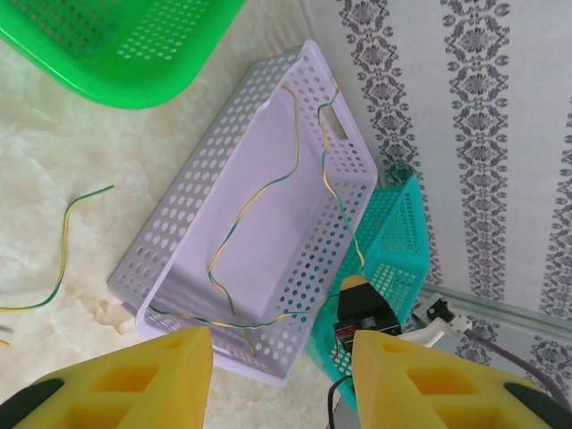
> i need the depth for pixel x=473, y=347
A rough figure will do. Answer in a sentence.
Pixel x=473, y=347 sits about 80cm away.
> Is pixel x=437, y=359 less than 3cm from the camera? Return a boolean.
false
> Could you check if pixel x=338, y=147 is closer to the camera than 38cm? Return a boolean.
false
> From the camera's point of view, is pixel x=225, y=150 more than 60cm away? Return a boolean.
false
> From where this photo was taken, how far away is pixel x=390, y=356? A rough figure will do. Answer in a sentence.
Its depth is about 7cm.
> Given 30cm, is pixel x=213, y=222 nearer the camera than that? Return a boolean.
false
> What's the distance from my viewpoint to pixel x=67, y=352? A rough figure will do. Tell me briefly.
31cm.
